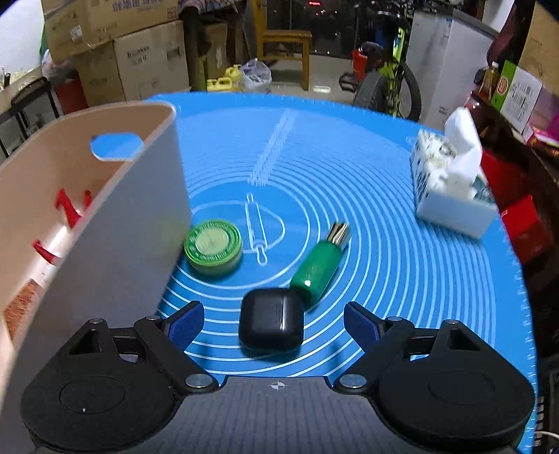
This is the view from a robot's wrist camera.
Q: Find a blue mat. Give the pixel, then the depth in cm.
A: (401, 279), 21.2 centimetres
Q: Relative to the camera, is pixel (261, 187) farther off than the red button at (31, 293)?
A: This photo doesn't show any red button.
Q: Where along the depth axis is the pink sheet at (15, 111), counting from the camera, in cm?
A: This image doesn't seem to have a pink sheet in it.
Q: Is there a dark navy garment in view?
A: No.
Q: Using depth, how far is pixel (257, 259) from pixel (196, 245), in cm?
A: Looks like 5.3 centimetres.
